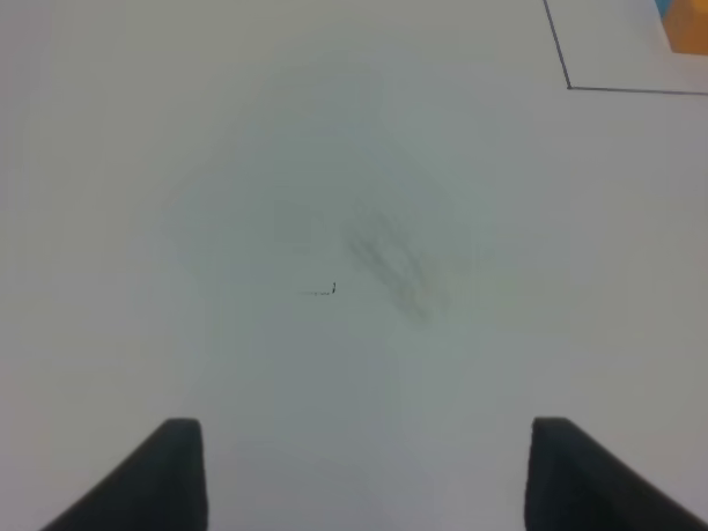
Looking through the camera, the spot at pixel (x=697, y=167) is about 47.6 cm away.
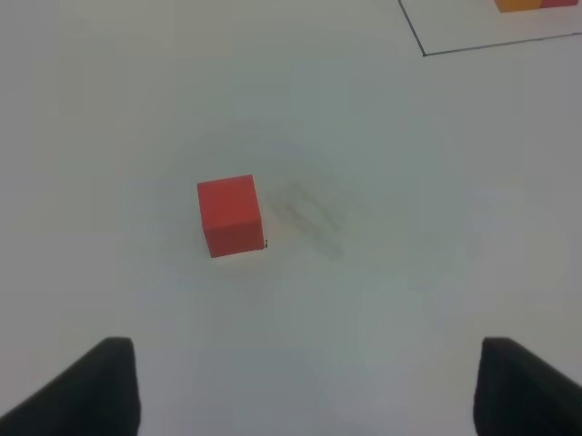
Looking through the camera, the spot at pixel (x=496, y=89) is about 48.0 cm away.
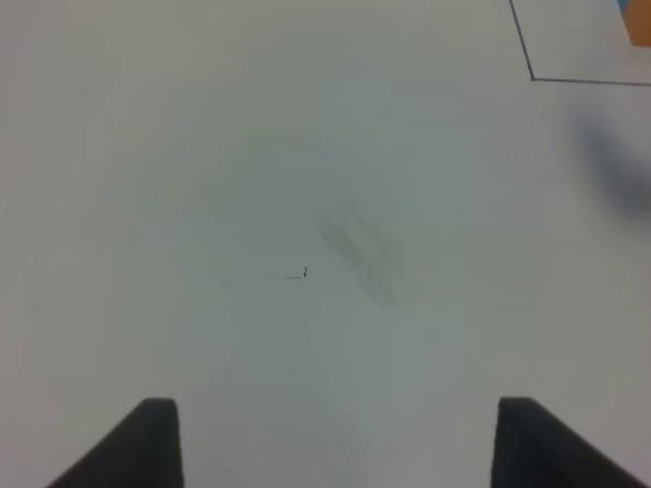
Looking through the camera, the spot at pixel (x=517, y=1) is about 55.8 cm away.
